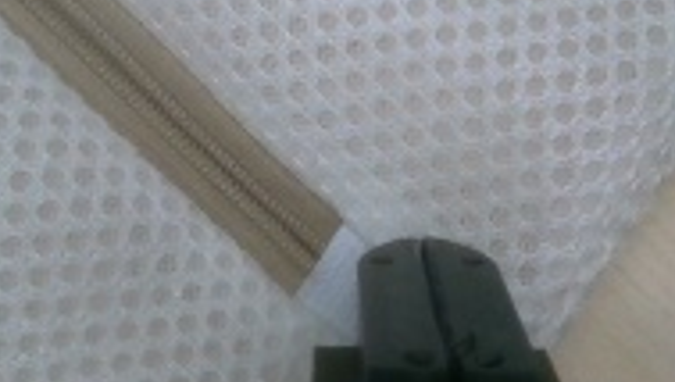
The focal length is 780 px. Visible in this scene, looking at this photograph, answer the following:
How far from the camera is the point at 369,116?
0.10m

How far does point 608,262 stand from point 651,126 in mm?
18

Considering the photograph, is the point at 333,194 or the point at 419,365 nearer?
the point at 419,365

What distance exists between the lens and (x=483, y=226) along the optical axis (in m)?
0.09

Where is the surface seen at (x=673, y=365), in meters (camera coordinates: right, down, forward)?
(0.047, 0.025, 0.107)

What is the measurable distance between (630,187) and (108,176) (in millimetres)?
64

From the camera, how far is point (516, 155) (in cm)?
9.4

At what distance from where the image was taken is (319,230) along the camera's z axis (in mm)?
94

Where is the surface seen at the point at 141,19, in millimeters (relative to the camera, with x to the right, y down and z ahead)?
(-25, -22, 103)

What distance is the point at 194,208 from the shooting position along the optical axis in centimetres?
9.7

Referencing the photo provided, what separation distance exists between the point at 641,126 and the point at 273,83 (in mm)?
45

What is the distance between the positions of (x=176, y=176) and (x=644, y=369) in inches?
2.73

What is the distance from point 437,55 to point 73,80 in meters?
0.05

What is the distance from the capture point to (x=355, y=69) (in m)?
0.10

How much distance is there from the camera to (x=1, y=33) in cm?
10.5

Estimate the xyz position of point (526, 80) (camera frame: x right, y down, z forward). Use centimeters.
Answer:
(2.3, -1.3, 9.6)

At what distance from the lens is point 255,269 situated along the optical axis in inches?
3.69

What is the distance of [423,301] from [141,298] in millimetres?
36

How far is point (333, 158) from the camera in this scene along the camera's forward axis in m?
0.10

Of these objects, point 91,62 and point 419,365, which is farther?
point 91,62
